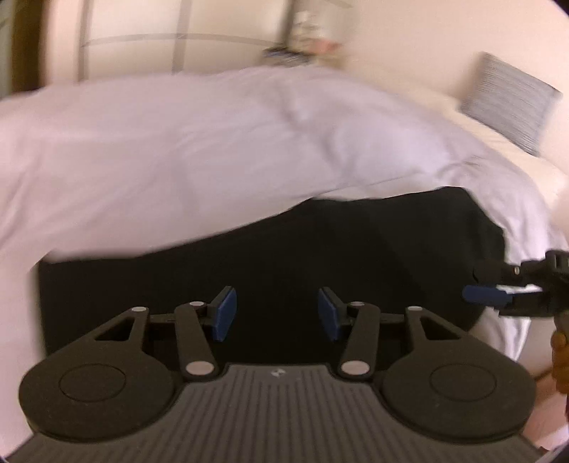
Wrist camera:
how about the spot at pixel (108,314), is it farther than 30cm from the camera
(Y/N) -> N
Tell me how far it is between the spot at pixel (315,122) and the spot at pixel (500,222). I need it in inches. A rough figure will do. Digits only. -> 21
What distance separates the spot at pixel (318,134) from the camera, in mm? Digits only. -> 585
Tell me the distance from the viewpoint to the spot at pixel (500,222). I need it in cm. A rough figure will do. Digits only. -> 47
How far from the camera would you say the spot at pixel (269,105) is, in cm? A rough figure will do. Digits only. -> 71
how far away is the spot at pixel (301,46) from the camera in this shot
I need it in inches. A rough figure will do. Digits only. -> 79
